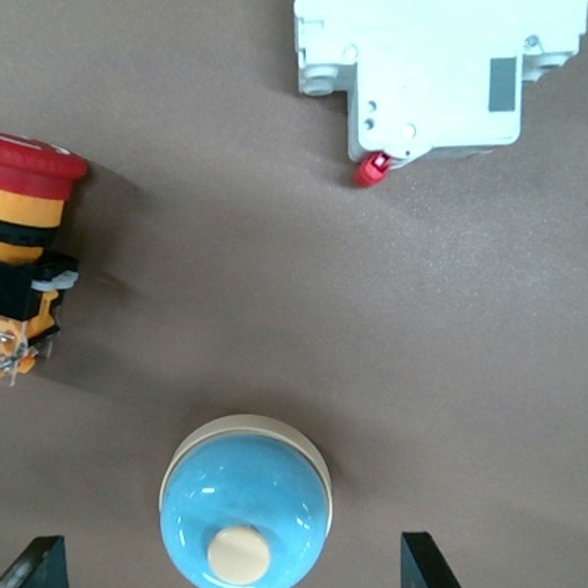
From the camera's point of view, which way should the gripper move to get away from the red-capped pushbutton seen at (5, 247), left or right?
right
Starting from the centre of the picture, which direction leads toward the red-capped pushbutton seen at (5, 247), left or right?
left
